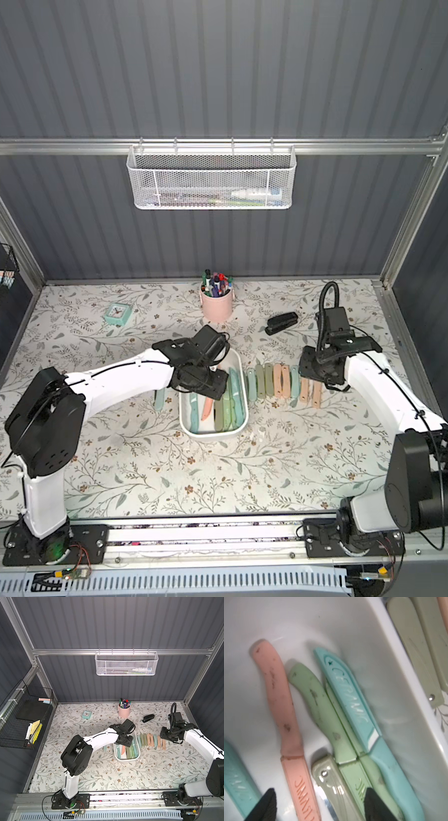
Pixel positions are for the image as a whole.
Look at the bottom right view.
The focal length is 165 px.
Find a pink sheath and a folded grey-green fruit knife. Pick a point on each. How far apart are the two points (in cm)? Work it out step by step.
Pink sheath: at (304, 800), depth ≈ 13.7 cm
Folded grey-green fruit knife: at (336, 800), depth ≈ 14.1 cm
Gap in the image plane ≈ 2.7 cm
Depth gap = 14.1 − 13.7 = 0.4 cm
Total distance = √(gap in the image plane² + depth gap²) = √(2.7² + 0.4²) = 2.7 cm
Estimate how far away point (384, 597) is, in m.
0.144
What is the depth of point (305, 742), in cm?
14.1
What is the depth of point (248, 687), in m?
0.131
